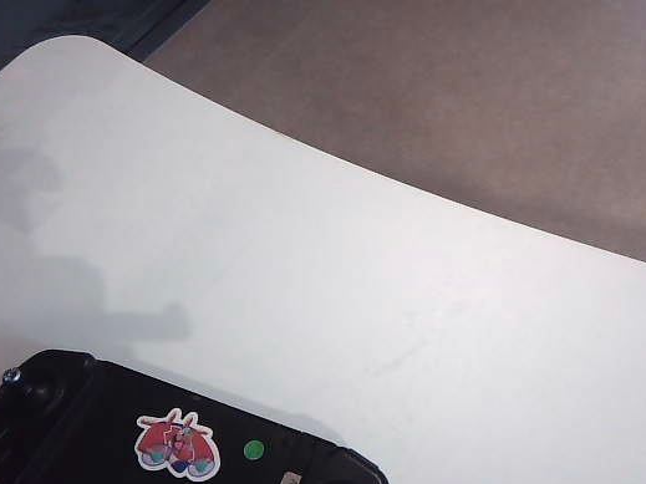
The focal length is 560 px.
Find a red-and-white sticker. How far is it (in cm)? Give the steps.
Pixel: (176, 446)
Opposite edges: (140, 434), (218, 452)
Apparent size = √((218 - 140)² + (452 - 434)²) = 80 px
True size ≈ 4.2 cm
Depth = focal length × true size / apparent size = 560 × 4.2 / 80 = 29.4 cm
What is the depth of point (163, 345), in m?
0.348
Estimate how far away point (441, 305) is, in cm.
34.5
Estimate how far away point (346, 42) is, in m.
1.409
